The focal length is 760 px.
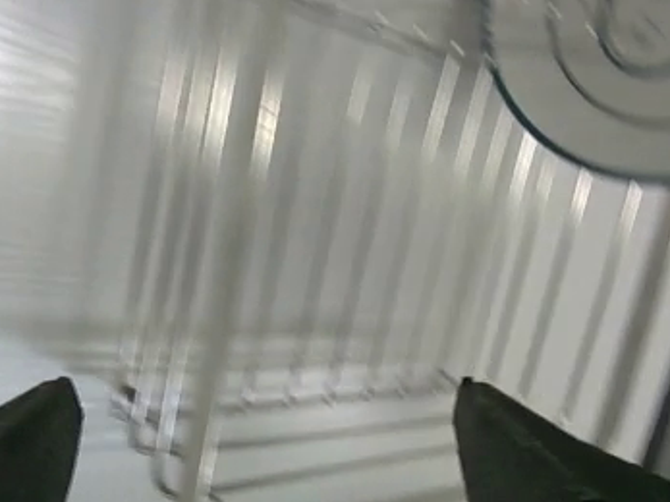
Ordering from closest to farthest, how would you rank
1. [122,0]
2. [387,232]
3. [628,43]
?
[122,0] < [628,43] < [387,232]

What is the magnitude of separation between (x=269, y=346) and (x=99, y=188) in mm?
132

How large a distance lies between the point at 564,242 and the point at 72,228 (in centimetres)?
38.5

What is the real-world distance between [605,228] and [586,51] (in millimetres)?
228

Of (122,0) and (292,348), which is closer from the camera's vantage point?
(122,0)

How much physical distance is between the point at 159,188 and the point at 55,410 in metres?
0.215

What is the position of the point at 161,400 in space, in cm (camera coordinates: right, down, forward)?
(-8.5, 7.4, 36.4)

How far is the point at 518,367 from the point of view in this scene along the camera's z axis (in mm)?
577

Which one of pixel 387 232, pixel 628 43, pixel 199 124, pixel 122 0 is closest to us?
pixel 122 0

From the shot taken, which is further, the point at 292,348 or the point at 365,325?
the point at 365,325

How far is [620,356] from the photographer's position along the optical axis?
0.689m

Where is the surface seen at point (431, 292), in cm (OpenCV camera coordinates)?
(6.1, 2.7, 48.4)

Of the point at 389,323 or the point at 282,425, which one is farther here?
the point at 389,323

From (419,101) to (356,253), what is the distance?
93 mm

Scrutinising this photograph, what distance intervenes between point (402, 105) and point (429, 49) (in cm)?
3.5

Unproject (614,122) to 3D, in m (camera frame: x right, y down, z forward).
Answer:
(0.145, -0.066, 0.404)

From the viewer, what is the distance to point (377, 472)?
0.493 m

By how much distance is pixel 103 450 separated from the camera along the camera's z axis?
0.349 m

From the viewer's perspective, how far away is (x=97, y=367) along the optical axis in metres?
0.337

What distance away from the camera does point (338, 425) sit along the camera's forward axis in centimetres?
45.6

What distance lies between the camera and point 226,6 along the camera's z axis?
0.339m

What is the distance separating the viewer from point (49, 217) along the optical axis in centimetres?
30.6

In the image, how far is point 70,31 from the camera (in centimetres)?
29.6
